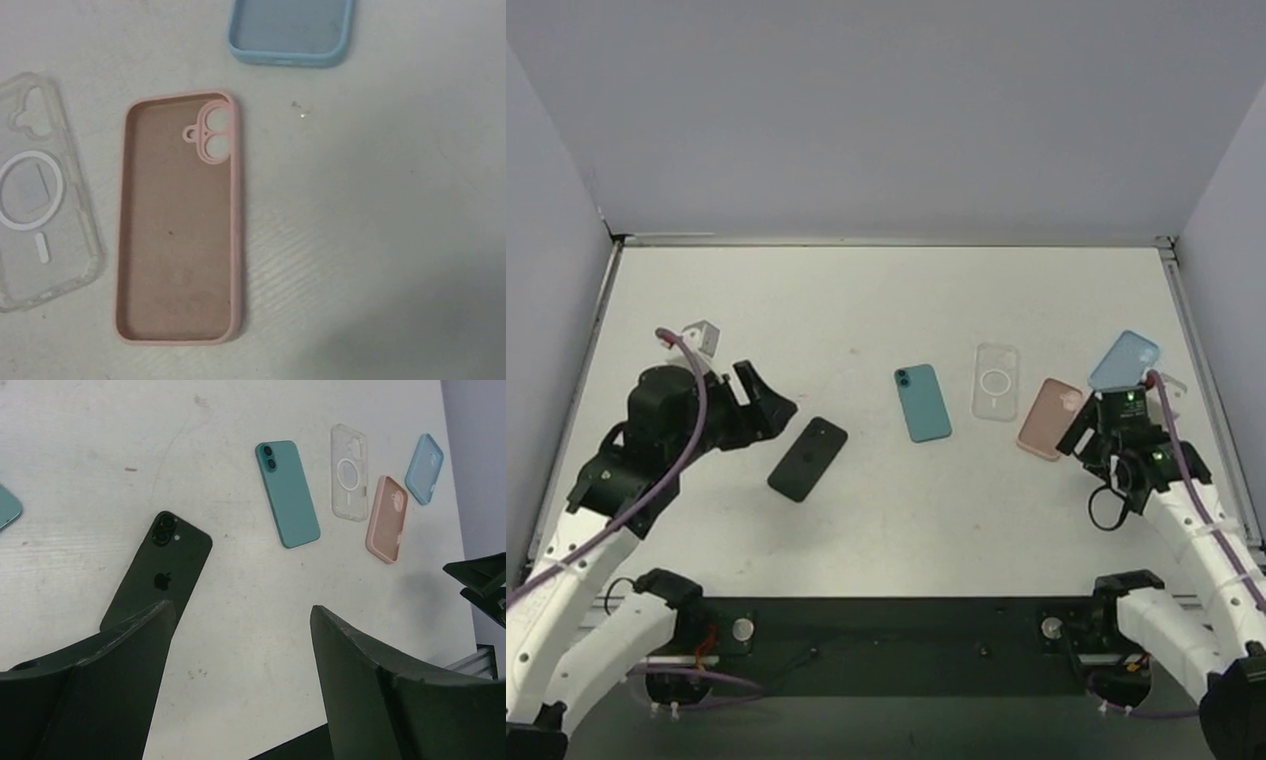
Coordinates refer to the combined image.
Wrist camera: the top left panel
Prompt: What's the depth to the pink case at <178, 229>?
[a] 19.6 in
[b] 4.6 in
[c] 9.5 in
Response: c

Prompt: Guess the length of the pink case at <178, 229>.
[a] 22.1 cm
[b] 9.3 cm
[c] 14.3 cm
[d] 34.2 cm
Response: c

